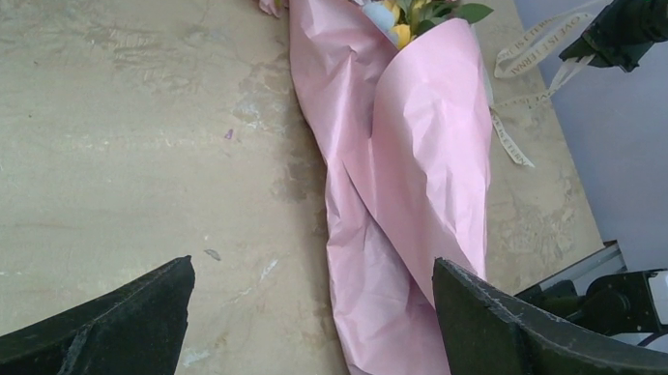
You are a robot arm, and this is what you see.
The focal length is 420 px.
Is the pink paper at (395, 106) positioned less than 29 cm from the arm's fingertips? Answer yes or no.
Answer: Yes.
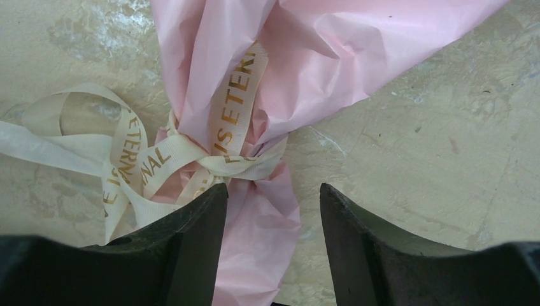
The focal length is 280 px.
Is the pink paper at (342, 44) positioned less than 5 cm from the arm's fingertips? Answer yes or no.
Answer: No.
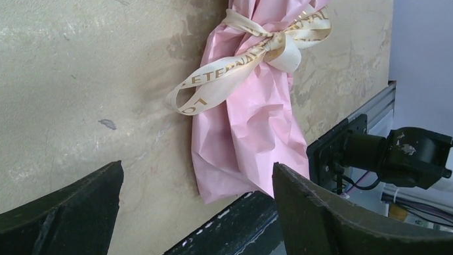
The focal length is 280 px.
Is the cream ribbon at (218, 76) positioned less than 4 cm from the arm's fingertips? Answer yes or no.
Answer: No.
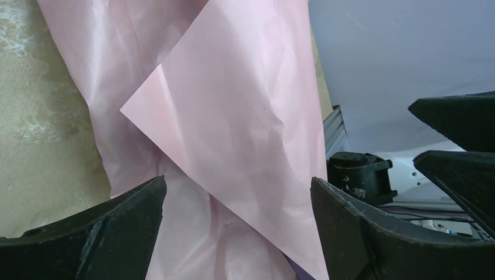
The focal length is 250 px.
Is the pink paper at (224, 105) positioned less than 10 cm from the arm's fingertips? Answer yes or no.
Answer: Yes.
